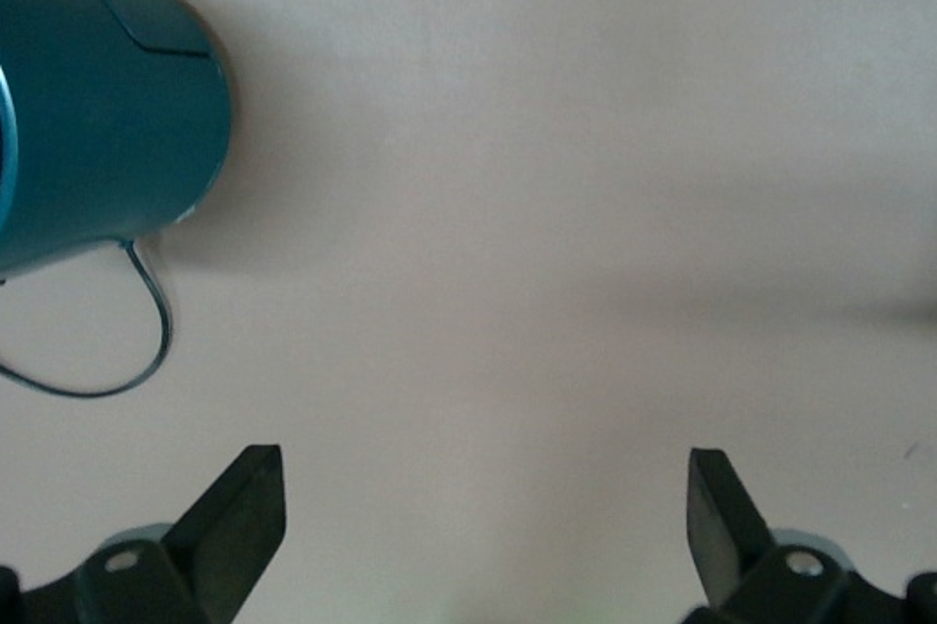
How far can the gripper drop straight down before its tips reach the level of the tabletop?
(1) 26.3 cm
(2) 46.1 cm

2

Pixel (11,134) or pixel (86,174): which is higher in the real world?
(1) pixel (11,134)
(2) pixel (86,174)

1

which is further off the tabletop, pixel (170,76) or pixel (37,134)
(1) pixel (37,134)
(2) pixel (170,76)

1

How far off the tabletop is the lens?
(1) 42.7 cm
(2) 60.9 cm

2

